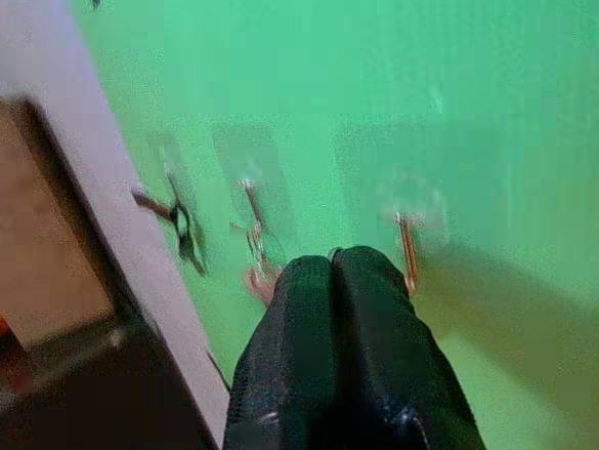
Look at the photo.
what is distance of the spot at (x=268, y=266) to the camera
20.4 cm

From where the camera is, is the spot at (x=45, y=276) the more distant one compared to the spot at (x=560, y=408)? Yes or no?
yes

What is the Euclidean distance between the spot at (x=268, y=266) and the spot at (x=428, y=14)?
13.9 cm

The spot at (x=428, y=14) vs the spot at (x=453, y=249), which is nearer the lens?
the spot at (x=428, y=14)

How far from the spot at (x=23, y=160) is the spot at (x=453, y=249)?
71.3 cm

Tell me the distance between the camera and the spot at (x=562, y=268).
9.2 cm

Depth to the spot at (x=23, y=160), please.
63.3 cm

